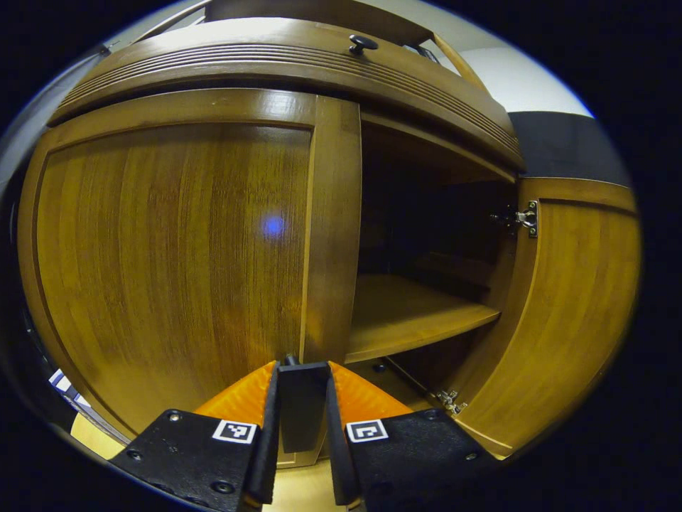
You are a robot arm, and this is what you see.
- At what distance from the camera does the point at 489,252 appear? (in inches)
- Estimated at 11.6 in.
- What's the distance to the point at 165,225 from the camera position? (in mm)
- 94 mm.
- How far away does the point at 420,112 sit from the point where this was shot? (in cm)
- 14.0 cm from the camera.
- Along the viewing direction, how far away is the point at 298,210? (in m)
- Approximately 0.126 m.
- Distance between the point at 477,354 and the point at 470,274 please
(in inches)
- roughly 5.9 in
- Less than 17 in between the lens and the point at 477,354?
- Yep.
